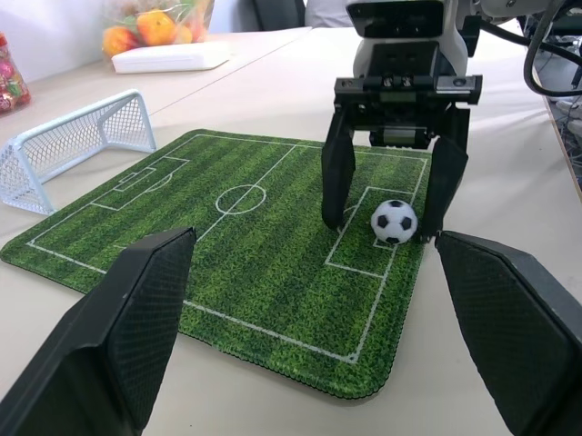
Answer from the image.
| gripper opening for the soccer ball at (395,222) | 1 in |
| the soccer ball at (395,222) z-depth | 7 in |
